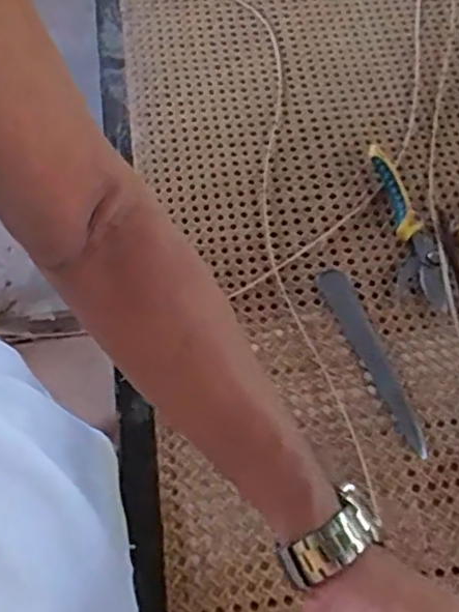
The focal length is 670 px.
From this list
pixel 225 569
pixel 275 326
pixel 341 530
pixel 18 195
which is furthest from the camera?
pixel 275 326

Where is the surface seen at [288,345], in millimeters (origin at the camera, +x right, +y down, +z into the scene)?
(52, 33, 595)

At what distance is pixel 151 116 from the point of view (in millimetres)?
704

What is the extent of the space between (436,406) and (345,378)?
79mm

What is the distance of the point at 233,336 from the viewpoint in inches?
15.08

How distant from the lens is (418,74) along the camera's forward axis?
741 millimetres

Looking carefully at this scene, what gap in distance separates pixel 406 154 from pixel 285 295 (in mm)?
216

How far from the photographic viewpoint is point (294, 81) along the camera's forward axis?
736 millimetres

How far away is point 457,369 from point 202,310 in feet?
1.02

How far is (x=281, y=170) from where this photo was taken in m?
0.68

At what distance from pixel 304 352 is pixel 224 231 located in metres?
0.14

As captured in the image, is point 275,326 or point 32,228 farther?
point 275,326

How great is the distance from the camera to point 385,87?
0.73 m

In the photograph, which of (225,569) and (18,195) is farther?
(225,569)

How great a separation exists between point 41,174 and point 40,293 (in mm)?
419

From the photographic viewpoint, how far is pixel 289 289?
61.8cm

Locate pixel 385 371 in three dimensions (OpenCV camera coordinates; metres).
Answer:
(0.136, 0.055, 0.586)

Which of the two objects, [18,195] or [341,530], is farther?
[341,530]

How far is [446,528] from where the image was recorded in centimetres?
53.6

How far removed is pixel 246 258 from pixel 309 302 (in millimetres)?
74

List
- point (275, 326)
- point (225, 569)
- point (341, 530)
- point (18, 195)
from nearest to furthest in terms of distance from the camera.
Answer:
point (18, 195) < point (341, 530) < point (225, 569) < point (275, 326)

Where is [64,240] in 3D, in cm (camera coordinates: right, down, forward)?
(-8.8, -3.6, 35.8)

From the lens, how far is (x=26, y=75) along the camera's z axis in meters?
0.25
